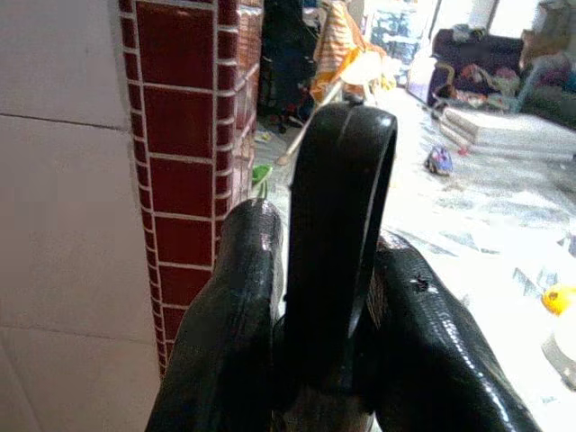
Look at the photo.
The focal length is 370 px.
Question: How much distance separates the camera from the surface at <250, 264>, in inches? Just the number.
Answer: 2.7

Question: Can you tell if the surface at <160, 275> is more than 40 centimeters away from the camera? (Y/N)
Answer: N

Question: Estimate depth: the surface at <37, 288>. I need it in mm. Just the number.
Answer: 342

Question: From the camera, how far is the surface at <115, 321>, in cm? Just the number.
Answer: 36.1

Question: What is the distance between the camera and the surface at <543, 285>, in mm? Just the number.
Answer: 1357

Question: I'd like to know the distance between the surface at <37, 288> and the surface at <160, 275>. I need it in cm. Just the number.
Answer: 13.0

